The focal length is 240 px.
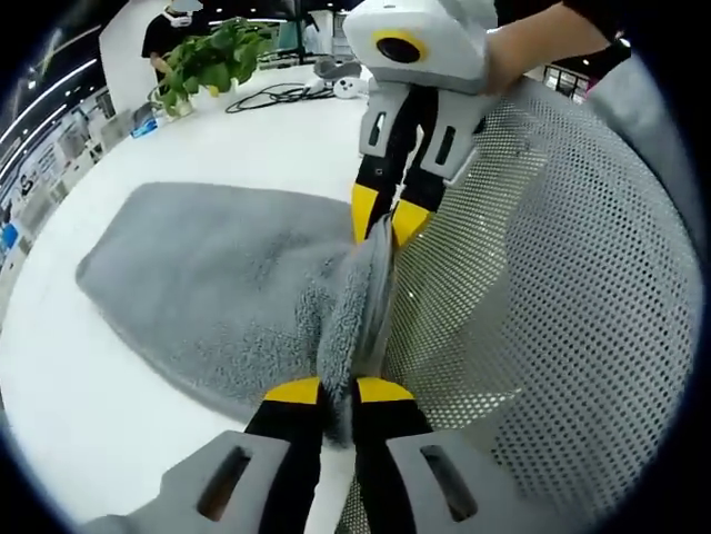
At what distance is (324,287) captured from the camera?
14.6 cm

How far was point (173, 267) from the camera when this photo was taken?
0.159 m

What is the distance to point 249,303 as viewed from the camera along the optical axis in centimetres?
14.4

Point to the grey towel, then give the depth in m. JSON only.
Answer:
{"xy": [211, 289], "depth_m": 0.149}

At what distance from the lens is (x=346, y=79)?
0.436 meters

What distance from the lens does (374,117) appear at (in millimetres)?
142

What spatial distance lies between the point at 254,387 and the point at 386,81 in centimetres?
21.3

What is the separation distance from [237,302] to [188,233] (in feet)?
0.354

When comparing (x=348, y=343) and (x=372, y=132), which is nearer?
(x=348, y=343)

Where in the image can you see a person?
(167, 28)

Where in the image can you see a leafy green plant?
(206, 61)

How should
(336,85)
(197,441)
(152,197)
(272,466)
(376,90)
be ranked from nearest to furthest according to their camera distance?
(272,466)
(197,441)
(376,90)
(152,197)
(336,85)

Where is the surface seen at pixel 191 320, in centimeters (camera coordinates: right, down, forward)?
(-10.8, 3.5, 13.4)

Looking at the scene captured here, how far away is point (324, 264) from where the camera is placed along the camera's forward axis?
6.25 inches

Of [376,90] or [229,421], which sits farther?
[376,90]

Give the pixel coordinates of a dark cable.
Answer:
(277, 97)

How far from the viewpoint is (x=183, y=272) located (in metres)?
0.156

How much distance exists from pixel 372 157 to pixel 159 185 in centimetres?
31.9

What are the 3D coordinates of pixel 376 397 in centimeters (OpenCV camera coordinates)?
(1.1, 5.1, 8.5)

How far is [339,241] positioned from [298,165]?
5.88 inches

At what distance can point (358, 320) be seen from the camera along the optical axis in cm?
11.8
